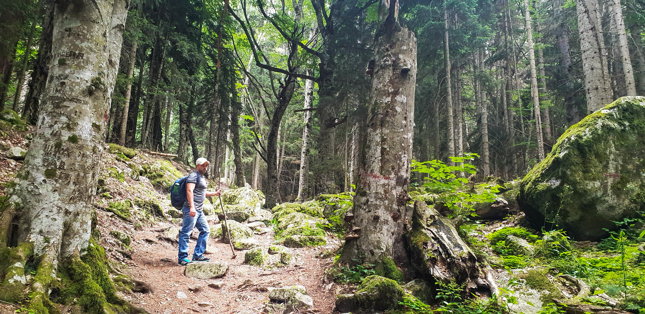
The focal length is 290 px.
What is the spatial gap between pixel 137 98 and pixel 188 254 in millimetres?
9475

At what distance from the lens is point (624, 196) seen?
5.31m

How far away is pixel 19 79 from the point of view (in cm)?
830

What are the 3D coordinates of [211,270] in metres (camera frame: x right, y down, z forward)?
(-1.87, 1.91, 4.88)

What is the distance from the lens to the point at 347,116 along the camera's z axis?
8.48 m

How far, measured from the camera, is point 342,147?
34.9 ft

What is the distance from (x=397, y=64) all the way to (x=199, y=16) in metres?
12.1

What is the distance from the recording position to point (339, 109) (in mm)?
8828

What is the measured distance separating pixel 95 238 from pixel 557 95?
21.6m

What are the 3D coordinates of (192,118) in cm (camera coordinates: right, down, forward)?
(-770, -227, 1712)

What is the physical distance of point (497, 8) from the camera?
14867 millimetres

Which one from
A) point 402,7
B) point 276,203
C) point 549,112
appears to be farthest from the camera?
point 549,112

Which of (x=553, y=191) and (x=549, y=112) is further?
(x=549, y=112)

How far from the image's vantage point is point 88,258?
323 cm

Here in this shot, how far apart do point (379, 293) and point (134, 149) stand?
441 inches

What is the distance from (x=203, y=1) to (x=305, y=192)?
971 centimetres

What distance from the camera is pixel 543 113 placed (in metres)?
18.5

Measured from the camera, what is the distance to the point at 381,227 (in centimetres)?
447

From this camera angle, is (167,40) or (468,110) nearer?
(167,40)

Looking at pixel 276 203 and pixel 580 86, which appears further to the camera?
pixel 580 86

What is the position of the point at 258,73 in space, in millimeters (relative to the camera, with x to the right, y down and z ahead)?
(-5306, -6860, 23938)

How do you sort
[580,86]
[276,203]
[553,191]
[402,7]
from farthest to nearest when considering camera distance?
1. [580,86]
2. [276,203]
3. [402,7]
4. [553,191]

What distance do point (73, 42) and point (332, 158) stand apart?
7.63m
